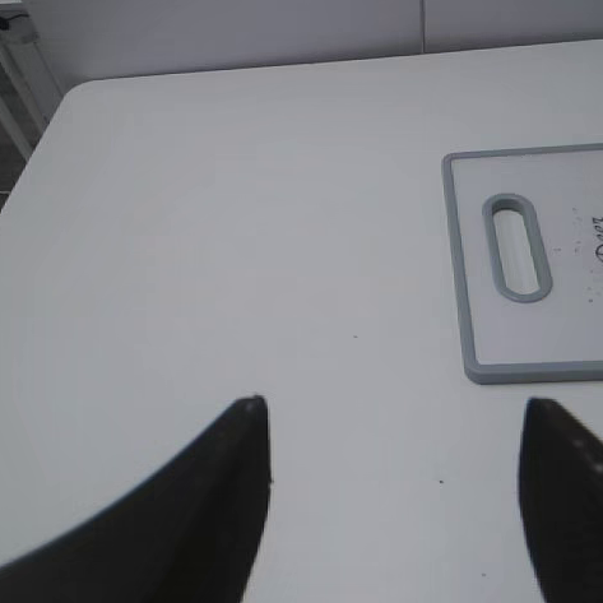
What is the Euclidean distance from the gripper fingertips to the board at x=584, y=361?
approx 30.6 cm

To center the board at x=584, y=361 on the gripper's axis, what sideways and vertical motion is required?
right: 12.5 cm, down: 11.7 cm

